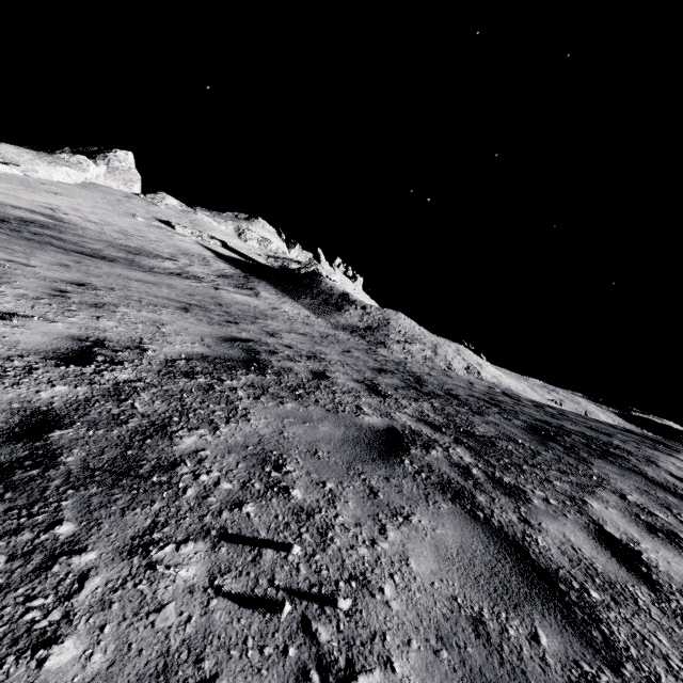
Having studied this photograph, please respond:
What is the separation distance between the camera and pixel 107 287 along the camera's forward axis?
720 cm

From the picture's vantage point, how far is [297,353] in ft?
23.7

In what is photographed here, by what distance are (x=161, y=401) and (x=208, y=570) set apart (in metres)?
1.80

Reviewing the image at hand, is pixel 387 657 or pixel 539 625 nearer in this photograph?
pixel 387 657

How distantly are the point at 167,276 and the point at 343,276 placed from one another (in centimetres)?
6448

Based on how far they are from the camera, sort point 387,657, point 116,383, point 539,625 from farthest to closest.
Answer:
1. point 116,383
2. point 539,625
3. point 387,657

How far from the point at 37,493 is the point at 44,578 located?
0.51m

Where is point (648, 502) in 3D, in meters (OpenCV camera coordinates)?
(3.44, 1.80, 3.83)

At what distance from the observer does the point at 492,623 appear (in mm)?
1555

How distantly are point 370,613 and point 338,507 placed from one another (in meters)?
0.70

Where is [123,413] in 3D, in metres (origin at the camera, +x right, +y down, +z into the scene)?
(-1.59, 0.52, 2.49)

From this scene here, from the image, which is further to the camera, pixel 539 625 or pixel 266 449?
pixel 266 449

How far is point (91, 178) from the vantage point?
3700cm

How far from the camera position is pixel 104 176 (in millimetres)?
41156

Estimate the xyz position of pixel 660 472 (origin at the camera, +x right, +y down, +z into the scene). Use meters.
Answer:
(4.96, 2.04, 5.32)

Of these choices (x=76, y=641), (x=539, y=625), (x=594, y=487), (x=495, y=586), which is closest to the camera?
(x=76, y=641)

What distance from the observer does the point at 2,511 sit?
1.40 metres

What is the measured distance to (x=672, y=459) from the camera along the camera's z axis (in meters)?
6.90

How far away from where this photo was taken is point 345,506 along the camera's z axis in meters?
2.12

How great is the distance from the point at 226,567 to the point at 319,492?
825mm

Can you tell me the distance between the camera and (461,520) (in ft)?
7.70

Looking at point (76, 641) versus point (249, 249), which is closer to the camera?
point (76, 641)

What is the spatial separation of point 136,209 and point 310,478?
40437mm
